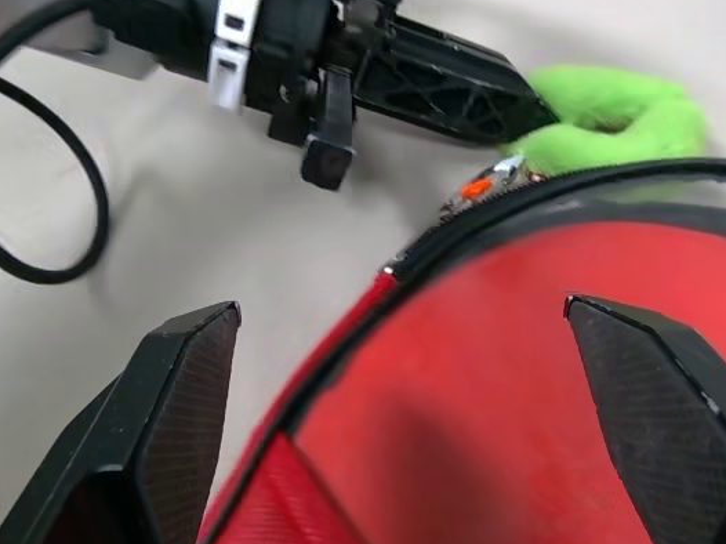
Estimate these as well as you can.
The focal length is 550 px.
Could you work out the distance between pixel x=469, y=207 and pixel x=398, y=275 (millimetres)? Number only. 35
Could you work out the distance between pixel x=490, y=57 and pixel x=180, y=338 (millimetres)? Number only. 164
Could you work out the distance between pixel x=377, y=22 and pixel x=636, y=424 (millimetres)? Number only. 140
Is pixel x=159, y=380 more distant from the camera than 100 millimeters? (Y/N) N
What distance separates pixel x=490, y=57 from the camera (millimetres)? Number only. 196
